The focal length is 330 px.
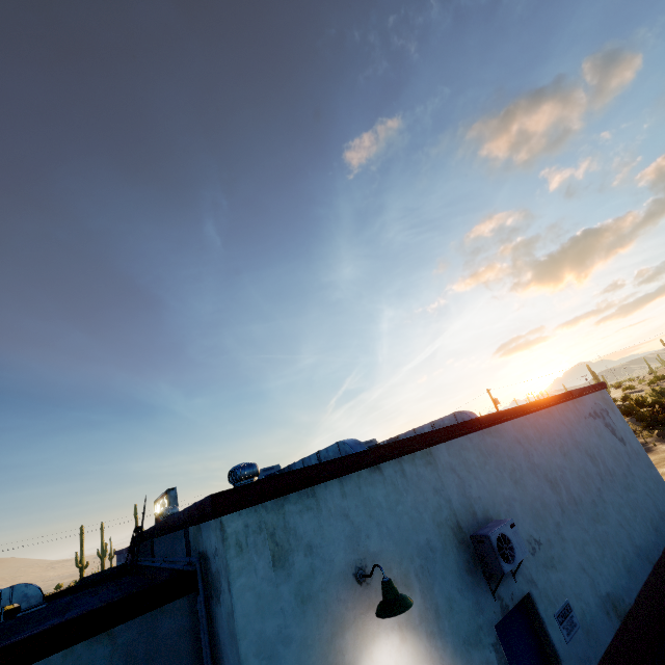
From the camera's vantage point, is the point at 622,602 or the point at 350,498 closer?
the point at 350,498

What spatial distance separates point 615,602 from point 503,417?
13.0 feet

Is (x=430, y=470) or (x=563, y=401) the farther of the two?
(x=563, y=401)

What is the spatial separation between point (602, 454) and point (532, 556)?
201 inches

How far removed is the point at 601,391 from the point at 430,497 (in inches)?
382

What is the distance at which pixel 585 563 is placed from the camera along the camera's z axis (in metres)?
6.68

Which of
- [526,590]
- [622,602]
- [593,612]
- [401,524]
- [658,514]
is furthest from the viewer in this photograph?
[658,514]

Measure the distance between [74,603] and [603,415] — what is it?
14784mm

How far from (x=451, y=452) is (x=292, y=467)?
5780 millimetres

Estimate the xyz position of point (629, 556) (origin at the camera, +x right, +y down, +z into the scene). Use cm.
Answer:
(675, 510, 757)

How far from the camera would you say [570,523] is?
707 centimetres

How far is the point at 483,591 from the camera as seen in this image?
514cm

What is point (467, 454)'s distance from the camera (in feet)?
21.2

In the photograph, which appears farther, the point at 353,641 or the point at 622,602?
the point at 622,602

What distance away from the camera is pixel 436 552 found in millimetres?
5055

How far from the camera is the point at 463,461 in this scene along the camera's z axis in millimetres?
6305

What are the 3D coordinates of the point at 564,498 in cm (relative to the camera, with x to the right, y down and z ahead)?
(516, 368, 739)

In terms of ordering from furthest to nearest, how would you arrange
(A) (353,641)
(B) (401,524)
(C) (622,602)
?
(C) (622,602) → (B) (401,524) → (A) (353,641)

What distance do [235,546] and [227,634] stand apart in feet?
2.97

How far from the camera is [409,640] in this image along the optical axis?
423 cm

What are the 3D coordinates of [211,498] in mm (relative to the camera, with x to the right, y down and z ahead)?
(-1379, 1889, 3789)

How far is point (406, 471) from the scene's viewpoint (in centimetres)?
550

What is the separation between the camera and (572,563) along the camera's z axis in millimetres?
6477
